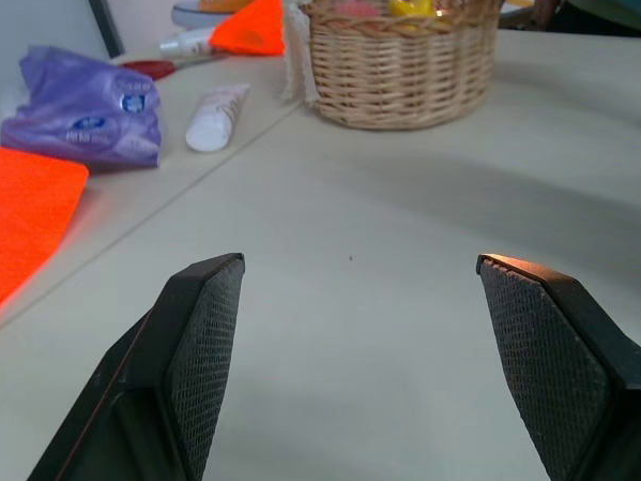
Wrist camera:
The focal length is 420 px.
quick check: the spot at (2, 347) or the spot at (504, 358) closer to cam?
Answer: spot at (504, 358)
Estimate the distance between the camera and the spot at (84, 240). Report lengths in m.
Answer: 0.309
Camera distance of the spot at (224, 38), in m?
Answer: 0.617
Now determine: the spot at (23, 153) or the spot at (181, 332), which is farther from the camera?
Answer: spot at (23, 153)
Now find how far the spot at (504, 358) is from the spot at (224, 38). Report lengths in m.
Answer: 0.643
